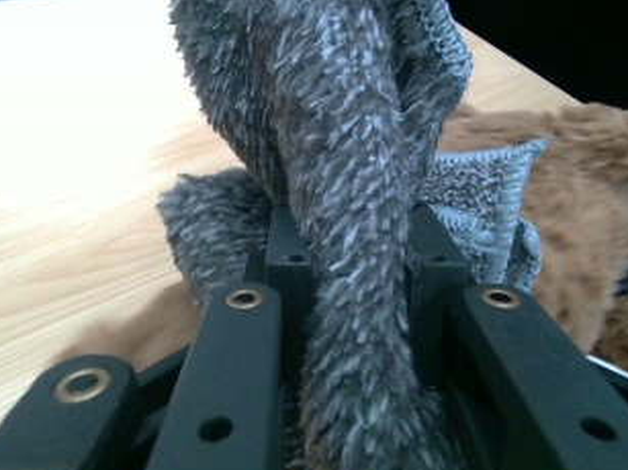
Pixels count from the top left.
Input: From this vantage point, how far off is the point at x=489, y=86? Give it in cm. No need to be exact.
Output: 44
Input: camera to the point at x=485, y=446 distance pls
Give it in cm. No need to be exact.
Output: 6
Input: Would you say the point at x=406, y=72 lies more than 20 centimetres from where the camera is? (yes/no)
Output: No
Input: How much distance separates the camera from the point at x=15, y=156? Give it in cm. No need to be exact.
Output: 27
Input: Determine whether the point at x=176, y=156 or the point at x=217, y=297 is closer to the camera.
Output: point at x=217, y=297
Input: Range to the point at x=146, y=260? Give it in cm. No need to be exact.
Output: 25
